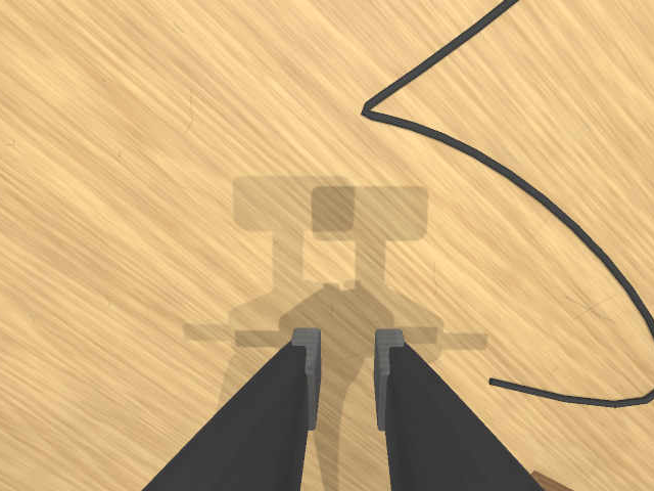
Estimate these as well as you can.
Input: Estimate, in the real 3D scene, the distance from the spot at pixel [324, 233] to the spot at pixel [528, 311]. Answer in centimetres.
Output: 12.3 cm.
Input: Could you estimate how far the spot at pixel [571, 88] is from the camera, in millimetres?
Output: 185 mm.
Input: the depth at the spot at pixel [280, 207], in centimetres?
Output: 21.3 cm.
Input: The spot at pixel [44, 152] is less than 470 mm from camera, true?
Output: Yes.
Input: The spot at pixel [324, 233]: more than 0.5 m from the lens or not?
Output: No.
